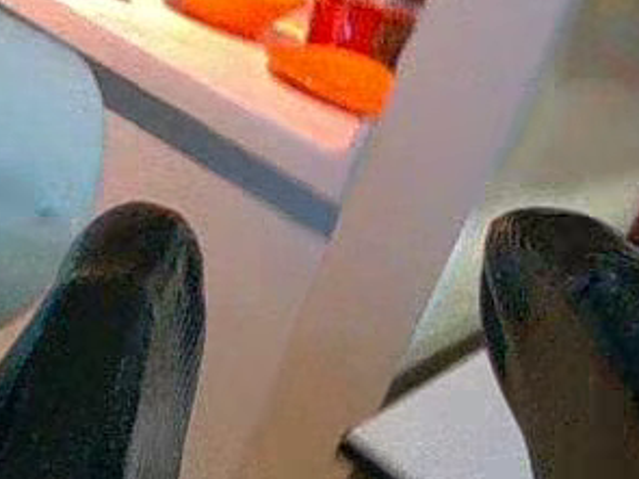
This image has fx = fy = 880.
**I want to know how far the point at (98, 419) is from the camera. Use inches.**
2.5in

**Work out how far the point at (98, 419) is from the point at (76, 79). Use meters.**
0.174m

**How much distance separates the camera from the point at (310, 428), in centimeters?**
63.5cm

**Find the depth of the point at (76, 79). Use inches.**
8.8in

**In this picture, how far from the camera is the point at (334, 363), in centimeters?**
61.8cm

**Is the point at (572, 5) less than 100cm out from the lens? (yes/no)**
Yes

